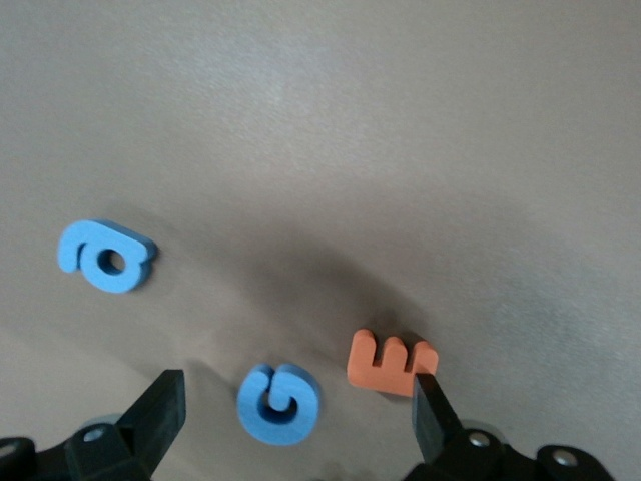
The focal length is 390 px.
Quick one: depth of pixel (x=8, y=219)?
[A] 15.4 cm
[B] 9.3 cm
[A]

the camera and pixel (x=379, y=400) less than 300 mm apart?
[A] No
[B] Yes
[B]

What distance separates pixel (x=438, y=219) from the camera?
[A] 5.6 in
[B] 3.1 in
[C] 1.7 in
[A]

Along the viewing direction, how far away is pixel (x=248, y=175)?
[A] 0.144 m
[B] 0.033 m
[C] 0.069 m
[A]

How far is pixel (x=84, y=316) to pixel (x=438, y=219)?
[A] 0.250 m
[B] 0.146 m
[B]

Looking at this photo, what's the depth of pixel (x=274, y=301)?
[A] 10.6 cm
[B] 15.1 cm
[B]

